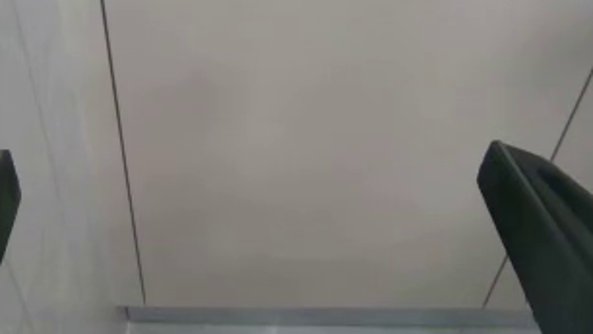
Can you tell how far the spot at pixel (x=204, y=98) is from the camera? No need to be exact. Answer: 54 cm.
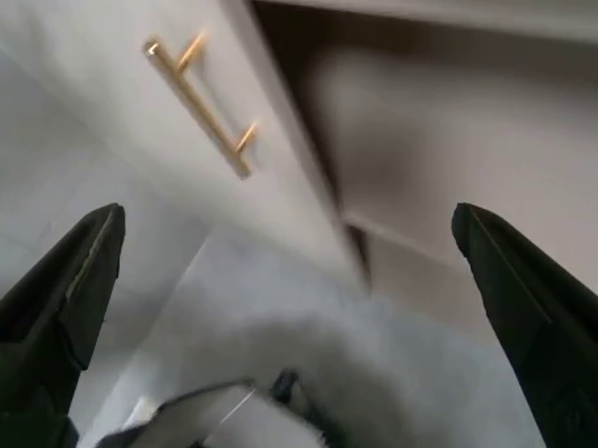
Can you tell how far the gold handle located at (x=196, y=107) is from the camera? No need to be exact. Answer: 31 cm.
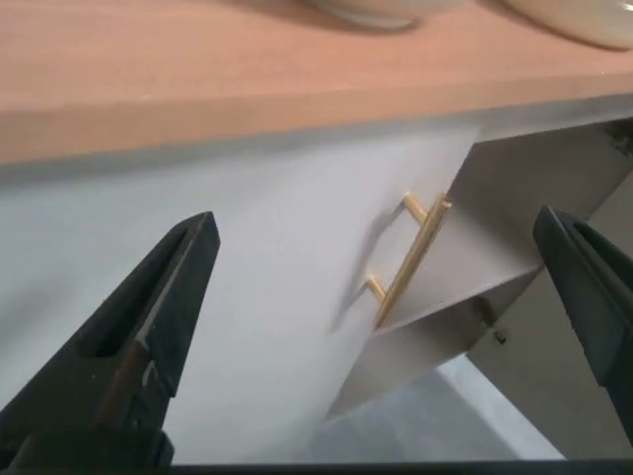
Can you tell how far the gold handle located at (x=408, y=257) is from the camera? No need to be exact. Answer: 30 cm.
